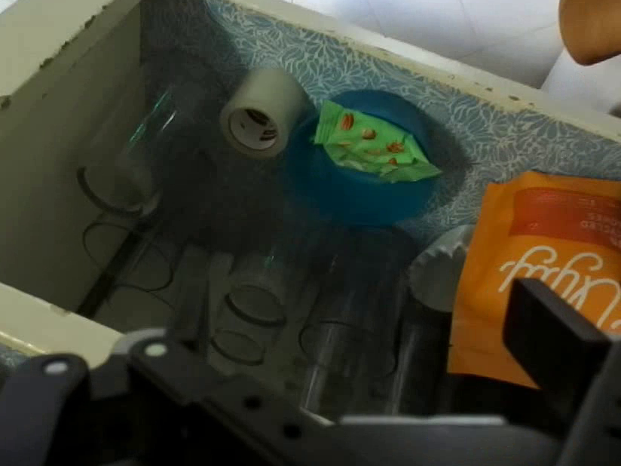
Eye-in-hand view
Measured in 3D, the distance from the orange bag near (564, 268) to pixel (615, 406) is 33cm.
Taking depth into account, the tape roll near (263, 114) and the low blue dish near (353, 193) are 10cm apart.
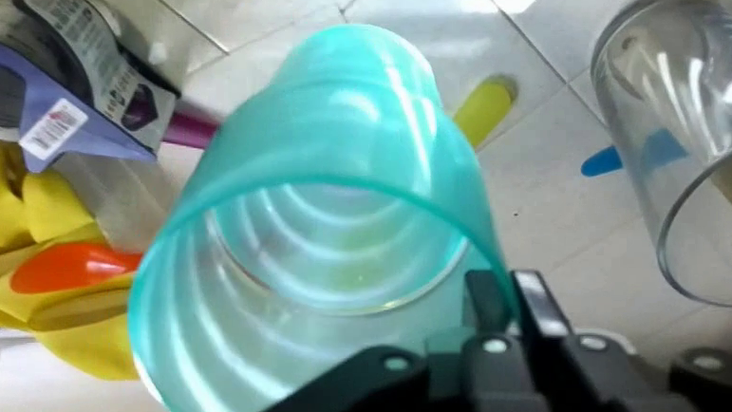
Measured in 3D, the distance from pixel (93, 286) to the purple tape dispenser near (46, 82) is 14cm.
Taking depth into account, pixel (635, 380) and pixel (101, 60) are 27cm apart.
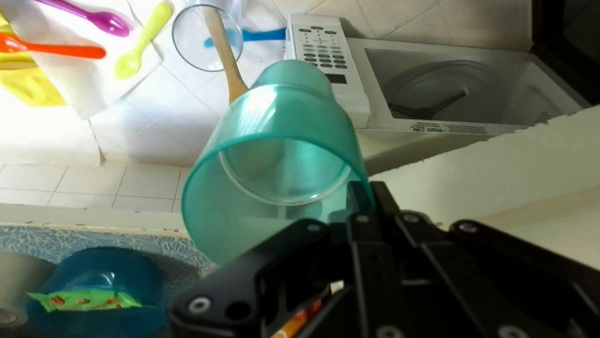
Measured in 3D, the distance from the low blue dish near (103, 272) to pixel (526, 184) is 37cm.
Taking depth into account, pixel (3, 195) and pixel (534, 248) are 81cm apart.
